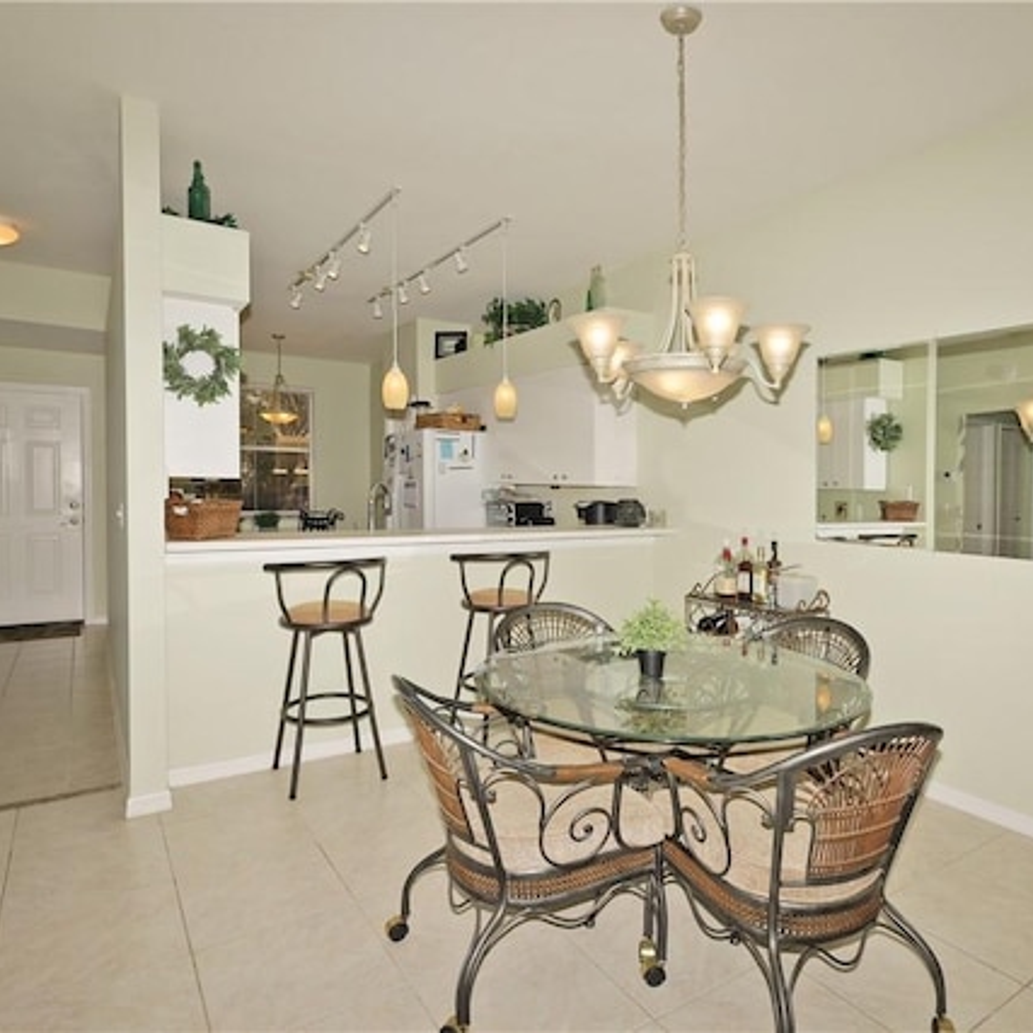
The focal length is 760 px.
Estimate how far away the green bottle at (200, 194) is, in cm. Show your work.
Edge pixels: (197, 159), (201, 220)
Real size ≈ 27.0 cm
Apparent size = √((201 - 197)² + (220 - 159)²) = 61 px
Distance = focal length · real size / apparent size = 760 · 27.0 / 61 = 336.4 cm
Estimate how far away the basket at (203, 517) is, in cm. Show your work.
Edge pixels: (165, 518), (241, 518)
Real size ≈ 33.9 cm
Apparent size = 241 - 165 = 76 px
Distance = focal length · real size / apparent size = 760 · 33.9 / 76 = 339.0 cm
